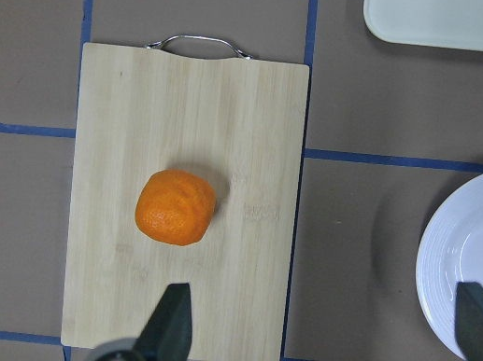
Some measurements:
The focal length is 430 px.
- Please work out how wide the orange is.
- 0.070 metres
- For this image, determine the depth of the orange.
- 0.407 metres
